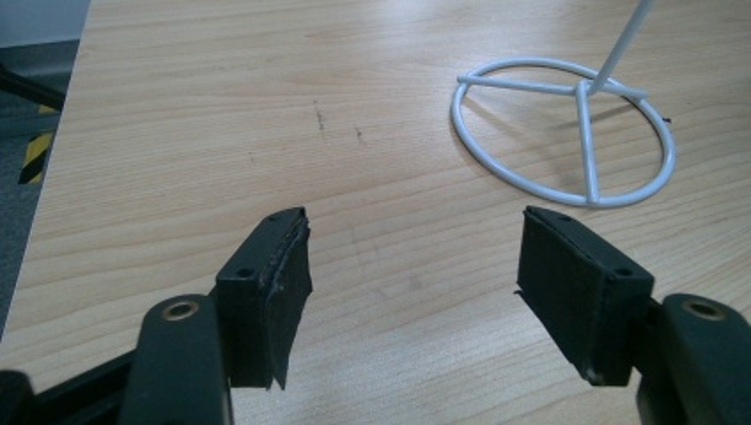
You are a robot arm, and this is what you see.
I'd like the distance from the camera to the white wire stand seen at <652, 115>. approximately 24.7 cm
